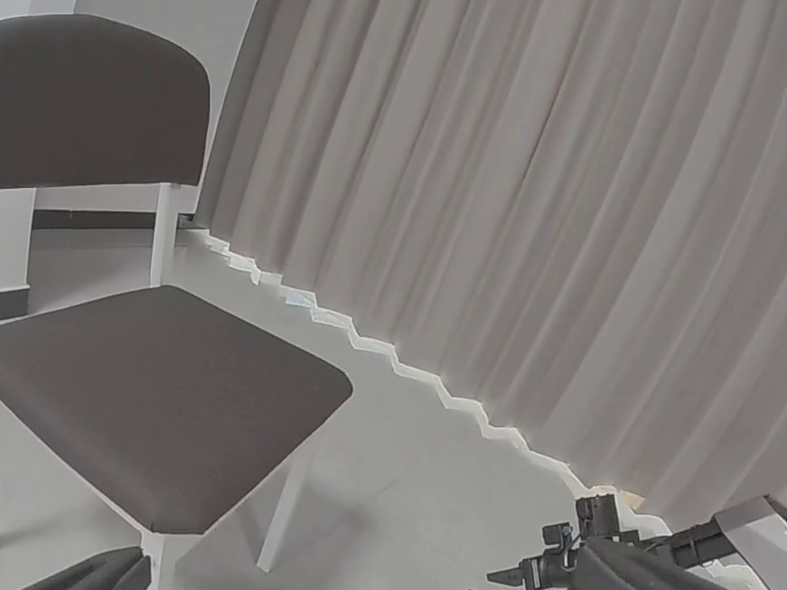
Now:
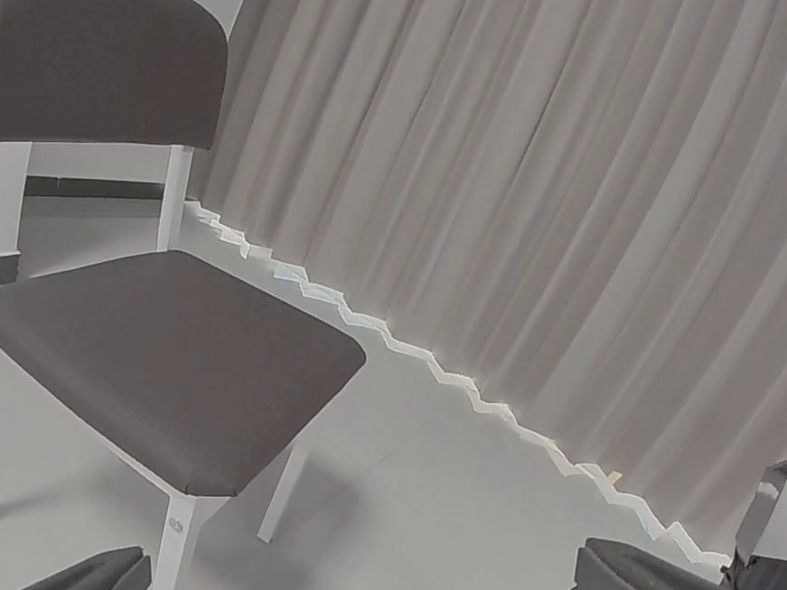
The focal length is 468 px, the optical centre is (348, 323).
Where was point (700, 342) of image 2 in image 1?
[714, 357]
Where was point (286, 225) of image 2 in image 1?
[296, 251]
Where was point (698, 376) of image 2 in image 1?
[713, 391]
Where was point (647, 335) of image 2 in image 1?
[659, 351]
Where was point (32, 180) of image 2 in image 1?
[40, 214]
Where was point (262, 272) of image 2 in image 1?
[272, 299]
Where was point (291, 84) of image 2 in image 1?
[295, 111]
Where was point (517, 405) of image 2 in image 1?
[527, 428]
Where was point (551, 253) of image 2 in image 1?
[558, 271]
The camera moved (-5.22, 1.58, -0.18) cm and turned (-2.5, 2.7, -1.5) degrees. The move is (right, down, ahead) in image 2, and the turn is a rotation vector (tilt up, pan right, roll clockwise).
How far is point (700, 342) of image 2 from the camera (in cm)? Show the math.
Same point in image 1: (714, 357)
Lens distortion: too large to triangulate
Estimated depth ≈ 124.7 cm
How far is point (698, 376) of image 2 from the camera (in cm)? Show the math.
Same point in image 1: (713, 391)
Lens distortion: too large to triangulate
Estimated depth ≈ 124.6 cm
